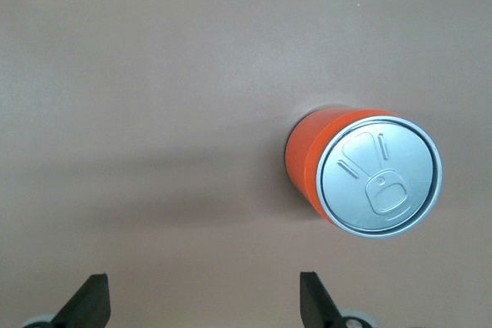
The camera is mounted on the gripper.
- Moving forward 20 centimetres along where it's aimed, does the hand stay short of the can?
- yes
- The gripper needs to line up with the can; what side-to-side move does that take in centimeters?
- About 19.7 centimetres right, I think.
- State the up/down offset of the can from the gripper's pointing line in the gripper frame. (Unit: centimeters)
- Roughly 2.1 centimetres up.
